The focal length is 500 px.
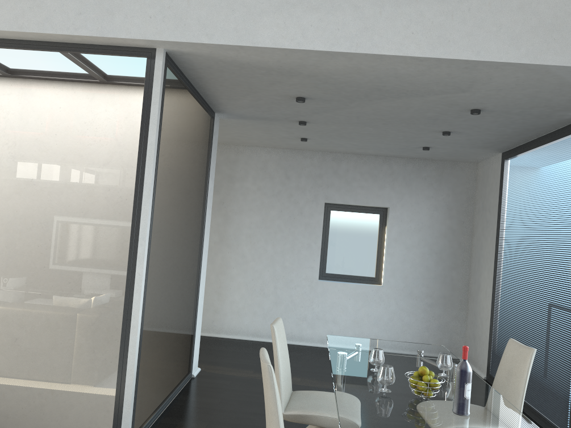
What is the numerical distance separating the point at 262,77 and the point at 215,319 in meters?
4.16

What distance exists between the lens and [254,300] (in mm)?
7029

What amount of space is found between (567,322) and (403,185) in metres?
3.14

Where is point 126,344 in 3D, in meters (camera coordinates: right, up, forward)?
(-1.05, -0.86, 3.31)

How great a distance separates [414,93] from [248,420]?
9.58 feet

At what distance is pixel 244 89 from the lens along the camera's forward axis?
4208 millimetres

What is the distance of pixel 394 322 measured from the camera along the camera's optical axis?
6.92 metres

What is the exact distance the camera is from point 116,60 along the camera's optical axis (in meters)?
3.40

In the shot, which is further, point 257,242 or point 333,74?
point 257,242

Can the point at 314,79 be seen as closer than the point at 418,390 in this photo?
No

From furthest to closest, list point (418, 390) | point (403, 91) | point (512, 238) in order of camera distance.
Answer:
point (512, 238) > point (403, 91) > point (418, 390)

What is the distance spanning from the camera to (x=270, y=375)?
220 centimetres

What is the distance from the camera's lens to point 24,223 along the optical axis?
339cm

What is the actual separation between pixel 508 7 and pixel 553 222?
2301 mm

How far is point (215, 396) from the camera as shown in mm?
4569

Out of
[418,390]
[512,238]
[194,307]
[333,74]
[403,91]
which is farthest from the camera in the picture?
[512,238]

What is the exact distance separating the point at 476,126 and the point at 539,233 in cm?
119

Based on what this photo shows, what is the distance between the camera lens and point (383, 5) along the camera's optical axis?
3162 millimetres

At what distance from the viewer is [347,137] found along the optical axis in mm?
5892

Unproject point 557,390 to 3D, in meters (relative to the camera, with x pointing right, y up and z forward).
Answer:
(2.31, -1.50, 4.29)

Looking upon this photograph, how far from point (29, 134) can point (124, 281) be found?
3.90 ft

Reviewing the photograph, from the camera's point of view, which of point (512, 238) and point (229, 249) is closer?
point (512, 238)

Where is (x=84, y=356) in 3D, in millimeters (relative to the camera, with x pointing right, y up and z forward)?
(-1331, -942, 3331)
